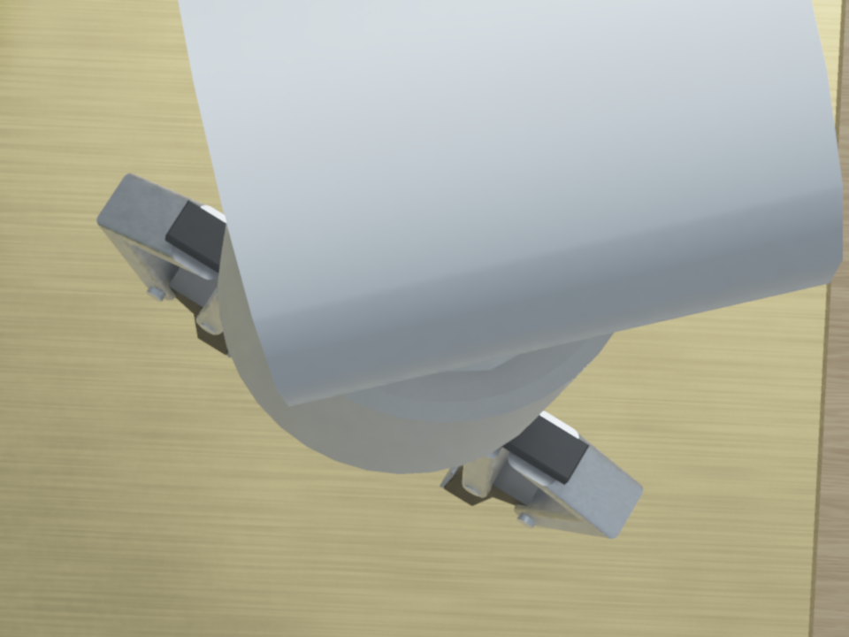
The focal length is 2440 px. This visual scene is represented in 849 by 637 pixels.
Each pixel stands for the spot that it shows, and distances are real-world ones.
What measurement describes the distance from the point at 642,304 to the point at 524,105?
1.50 inches

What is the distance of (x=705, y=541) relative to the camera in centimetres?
88.0

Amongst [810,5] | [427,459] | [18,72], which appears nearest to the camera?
[810,5]

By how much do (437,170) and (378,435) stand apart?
0.127m

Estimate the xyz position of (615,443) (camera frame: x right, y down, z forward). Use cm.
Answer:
(6.9, 4.5, 87.9)

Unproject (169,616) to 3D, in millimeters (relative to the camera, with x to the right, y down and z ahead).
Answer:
(-92, 107, 881)

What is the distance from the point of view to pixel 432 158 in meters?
0.324

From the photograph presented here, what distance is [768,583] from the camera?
0.881 metres

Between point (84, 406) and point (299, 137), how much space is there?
0.566m

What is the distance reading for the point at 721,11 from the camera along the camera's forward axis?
0.324 meters

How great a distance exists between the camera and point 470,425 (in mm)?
431

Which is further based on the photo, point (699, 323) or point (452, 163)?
point (699, 323)

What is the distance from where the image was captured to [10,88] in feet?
2.864

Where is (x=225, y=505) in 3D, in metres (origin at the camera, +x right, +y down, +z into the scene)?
(-0.071, 0.067, 0.880)

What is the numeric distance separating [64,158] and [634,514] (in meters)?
0.241

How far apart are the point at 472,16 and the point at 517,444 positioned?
8.89 inches

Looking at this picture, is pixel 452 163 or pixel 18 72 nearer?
pixel 452 163

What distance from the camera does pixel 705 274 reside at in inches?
13.49

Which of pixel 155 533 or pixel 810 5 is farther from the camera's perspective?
pixel 155 533

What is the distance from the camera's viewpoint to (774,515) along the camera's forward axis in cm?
88.0

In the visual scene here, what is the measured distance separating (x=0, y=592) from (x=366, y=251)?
580 mm

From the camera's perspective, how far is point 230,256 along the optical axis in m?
0.436

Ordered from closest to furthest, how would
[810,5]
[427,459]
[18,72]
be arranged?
[810,5] < [427,459] < [18,72]
